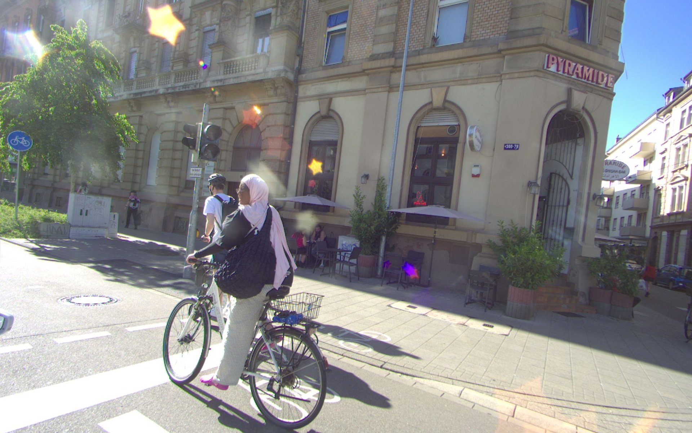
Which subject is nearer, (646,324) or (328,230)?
(646,324)

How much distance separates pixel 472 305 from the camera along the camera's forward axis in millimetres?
8075

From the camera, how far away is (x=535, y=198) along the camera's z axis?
29.4ft

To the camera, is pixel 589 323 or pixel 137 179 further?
pixel 137 179

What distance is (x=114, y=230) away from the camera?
42.6 feet

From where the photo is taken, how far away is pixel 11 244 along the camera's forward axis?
31.5ft

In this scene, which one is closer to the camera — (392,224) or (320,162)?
(392,224)

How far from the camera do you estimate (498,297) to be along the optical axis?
29.0 ft

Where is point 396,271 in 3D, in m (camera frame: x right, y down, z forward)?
(1.26, 1.10, 9.11)

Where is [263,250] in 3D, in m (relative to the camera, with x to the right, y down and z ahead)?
(-0.60, 0.17, 2.56)

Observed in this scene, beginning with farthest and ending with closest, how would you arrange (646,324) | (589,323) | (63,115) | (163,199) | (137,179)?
(137,179), (163,199), (63,115), (646,324), (589,323)

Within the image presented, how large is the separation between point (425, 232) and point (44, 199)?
88.1ft

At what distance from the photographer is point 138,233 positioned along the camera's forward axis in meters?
15.3

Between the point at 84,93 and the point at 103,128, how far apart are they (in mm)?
1193

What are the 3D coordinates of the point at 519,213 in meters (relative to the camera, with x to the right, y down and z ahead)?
(4.30, -0.31, 8.87)

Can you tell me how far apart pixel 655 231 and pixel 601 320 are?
34162mm

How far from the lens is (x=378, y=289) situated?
8686 millimetres

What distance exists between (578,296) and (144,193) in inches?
748

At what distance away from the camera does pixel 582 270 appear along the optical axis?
30.8ft

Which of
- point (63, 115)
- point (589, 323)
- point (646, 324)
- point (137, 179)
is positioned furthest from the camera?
point (137, 179)

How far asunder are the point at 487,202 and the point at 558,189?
253 centimetres

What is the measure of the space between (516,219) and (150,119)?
56.5ft

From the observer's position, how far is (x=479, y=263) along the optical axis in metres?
9.16
